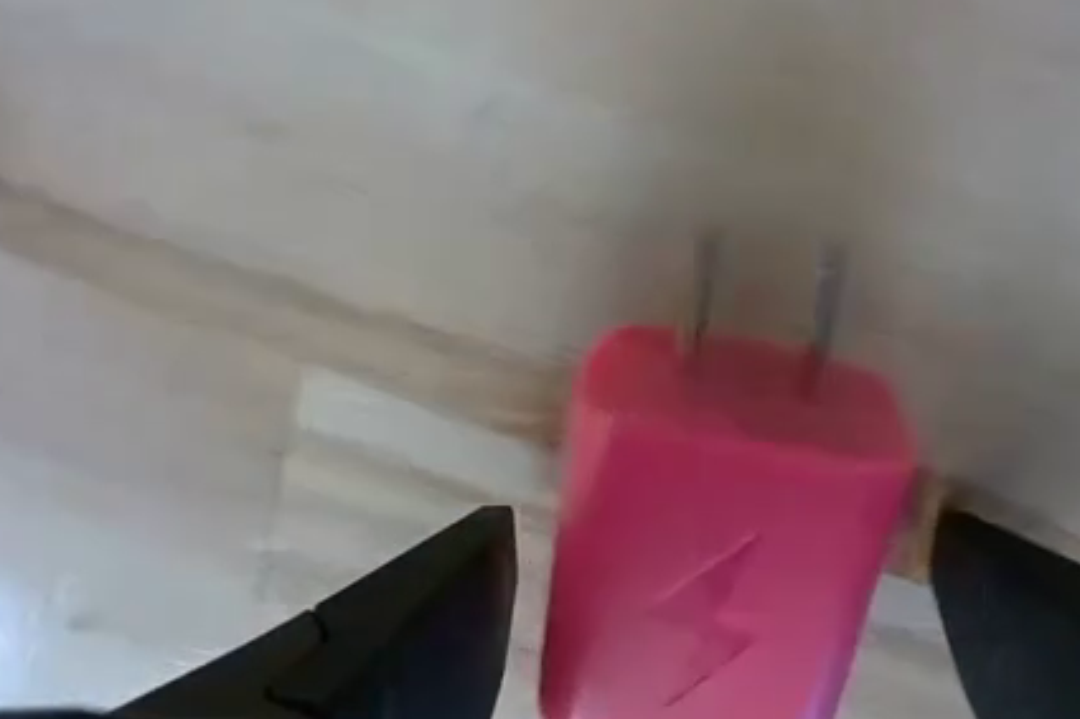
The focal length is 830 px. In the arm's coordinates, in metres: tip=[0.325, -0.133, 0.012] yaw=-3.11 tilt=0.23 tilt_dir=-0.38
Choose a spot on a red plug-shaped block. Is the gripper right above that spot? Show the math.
Red plug-shaped block: pixel (717, 565)
Going straight down, the gripper lands at: (734, 563)
Error right in the image ≈ 0.001 m
Error up in the image ≈ 0.010 m
Image right, in the arm's axes = (cos(yaw), sin(yaw)) = (cos(-3.11), sin(-3.11)) = (-1.000, -0.032)
Image up, in the arm's axes = (-sin(yaw), cos(yaw)) = (0.032, -1.000)
Move = error right × image right + error up × image up = 0.001 × (-1.000, -0.032) + 0.010 × (0.032, -1.000) = (-0.001, -0.010) m
Target = tip + move = (0.325, -0.133) + (-0.001, -0.010) = (0.324, -0.143) m
Length of the move = √((-0.001)² + (-0.010)²) = 0.010 m
Lined up (within 0.02 m)? 0.010 < 0.02, so yes
